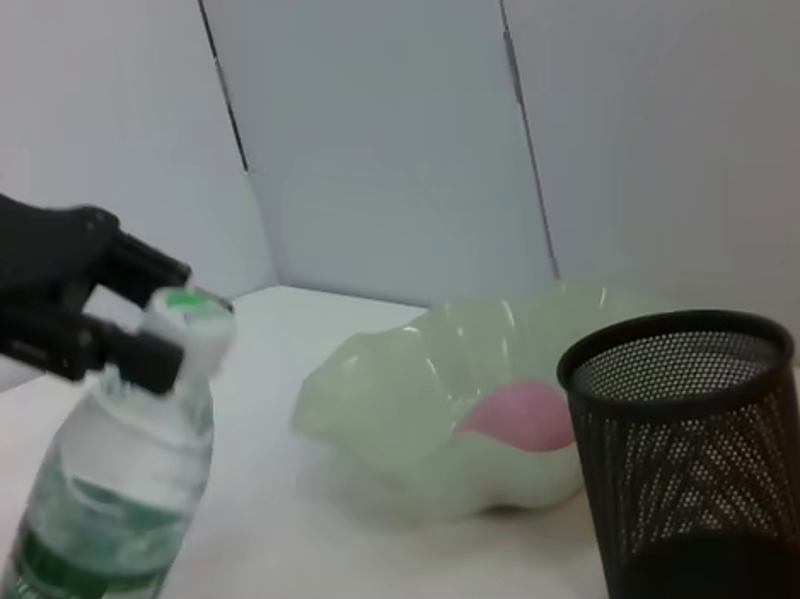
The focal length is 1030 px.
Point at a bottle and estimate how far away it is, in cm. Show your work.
Pixel: (103, 521)
Edges: (50, 445), (197, 504)
Apparent size = √((197 − 50)² + (504 − 445)²) = 158 px
Real size ≈ 5.9 cm
Depth = focal length × real size / apparent size = 1030 × 5.9 / 158 = 38.5 cm
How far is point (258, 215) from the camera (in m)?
1.02
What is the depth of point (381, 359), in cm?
61.1
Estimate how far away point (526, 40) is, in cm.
66.4
